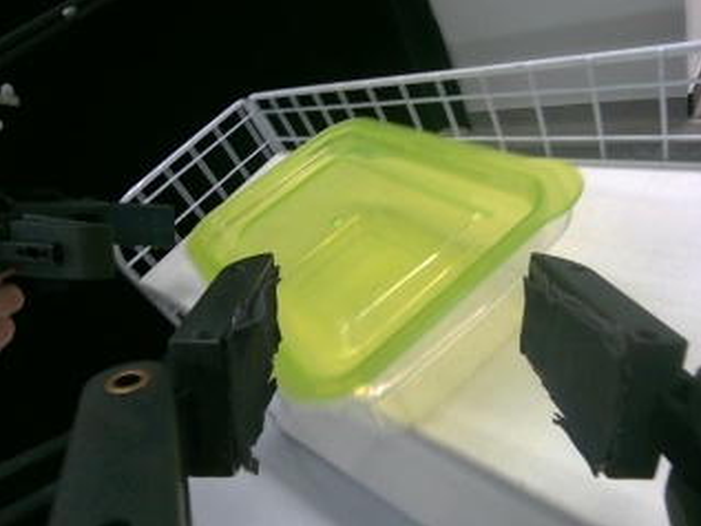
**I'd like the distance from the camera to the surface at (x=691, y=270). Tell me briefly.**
Depth: 31 cm.

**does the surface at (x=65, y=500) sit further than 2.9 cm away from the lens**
Yes.

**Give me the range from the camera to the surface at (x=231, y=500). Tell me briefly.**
Roughly 42 cm from the viewpoint.

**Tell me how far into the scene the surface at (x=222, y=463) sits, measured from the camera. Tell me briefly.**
7 cm or so.

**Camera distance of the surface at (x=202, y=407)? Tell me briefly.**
7 cm, roughly.

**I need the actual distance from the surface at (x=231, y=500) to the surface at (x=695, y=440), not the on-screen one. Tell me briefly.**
Best guess: 43 cm.

